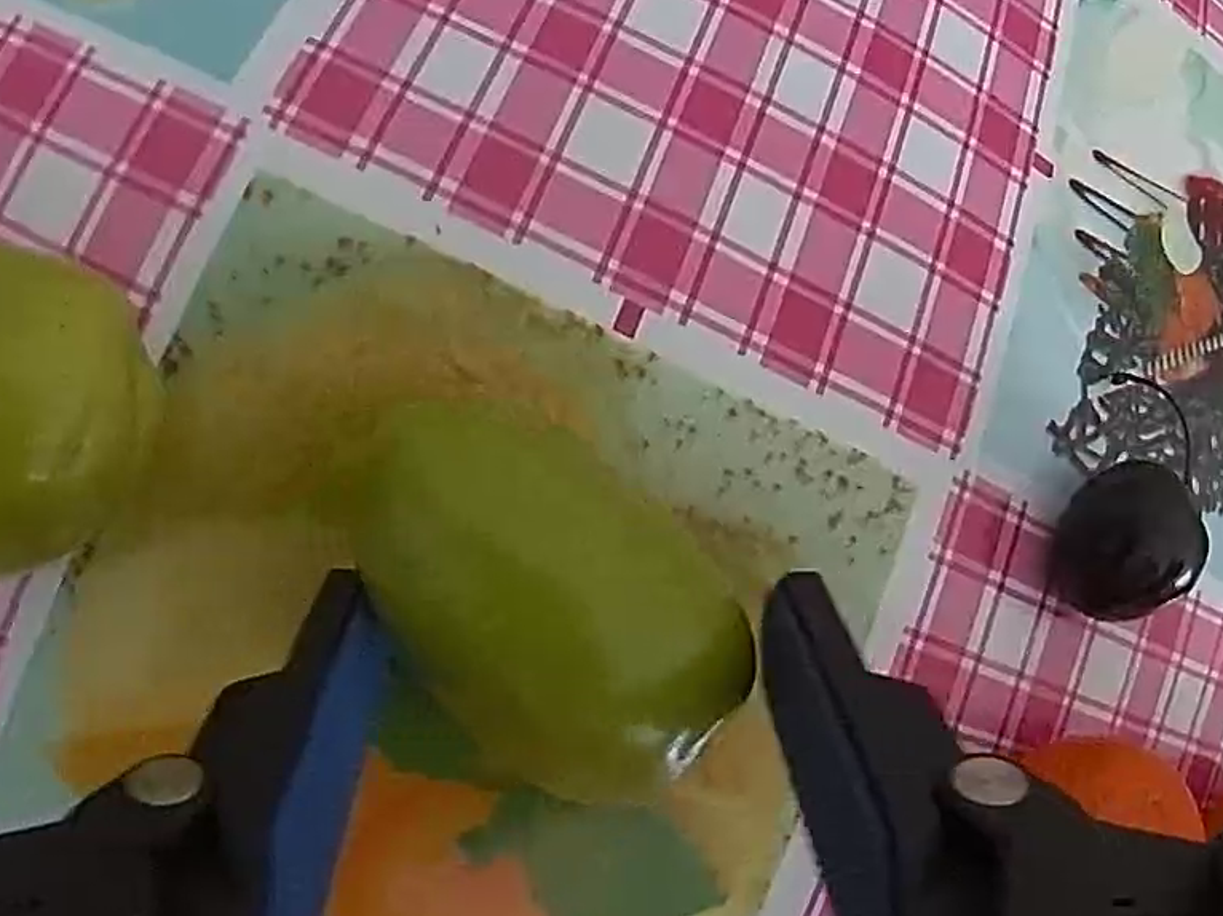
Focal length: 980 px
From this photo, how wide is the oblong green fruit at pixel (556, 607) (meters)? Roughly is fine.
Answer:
About 0.03 m
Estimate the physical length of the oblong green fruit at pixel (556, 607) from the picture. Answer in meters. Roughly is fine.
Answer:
About 0.06 m
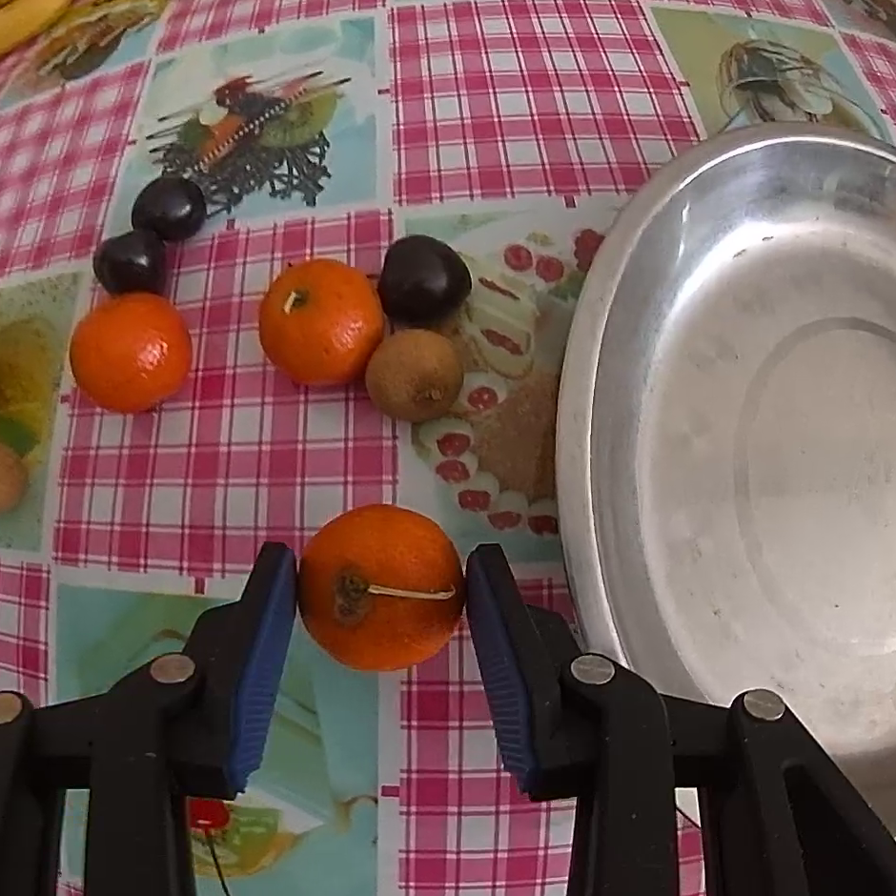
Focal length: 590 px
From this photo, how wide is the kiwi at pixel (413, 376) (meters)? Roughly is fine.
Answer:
About 0.03 m
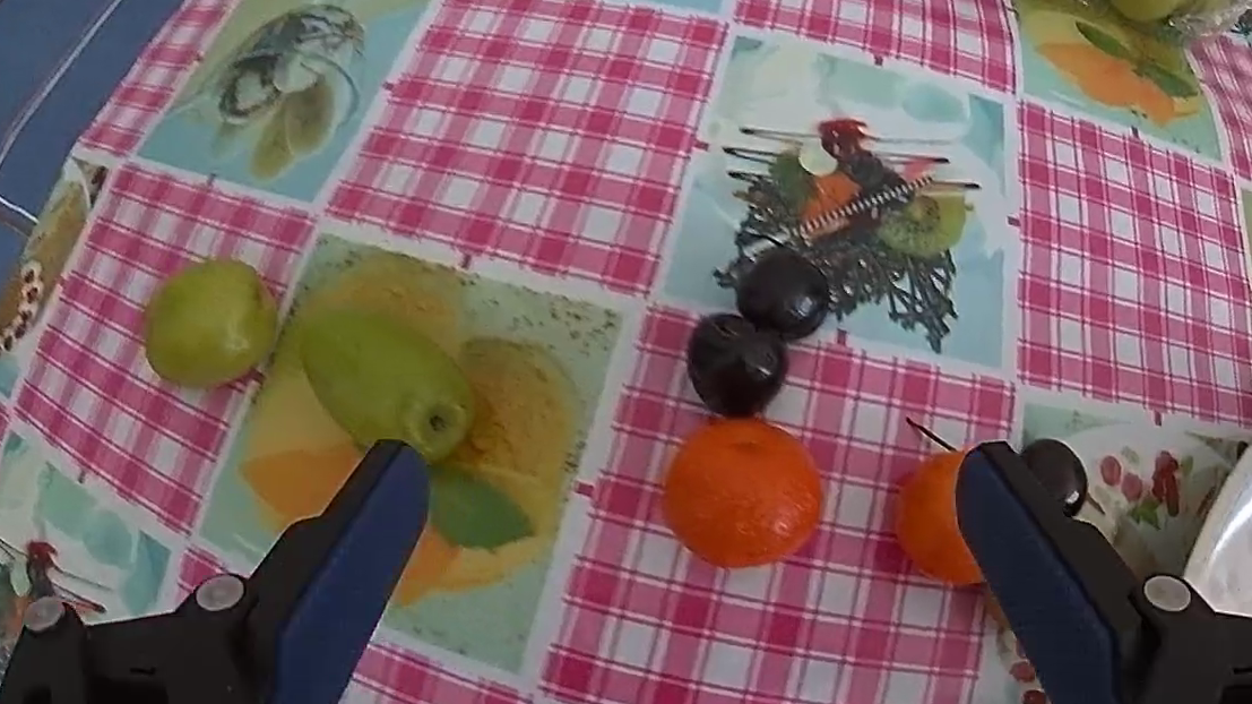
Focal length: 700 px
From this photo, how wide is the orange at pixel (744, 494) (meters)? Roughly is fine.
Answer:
About 0.04 m
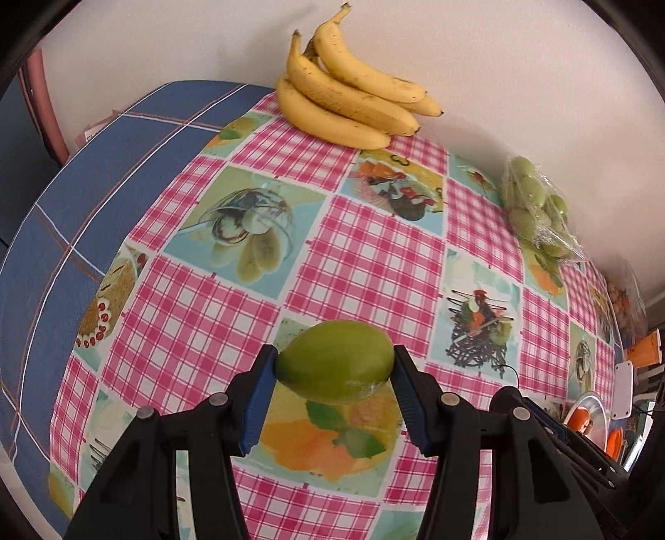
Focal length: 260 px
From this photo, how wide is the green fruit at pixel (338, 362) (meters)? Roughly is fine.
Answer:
About 0.05 m
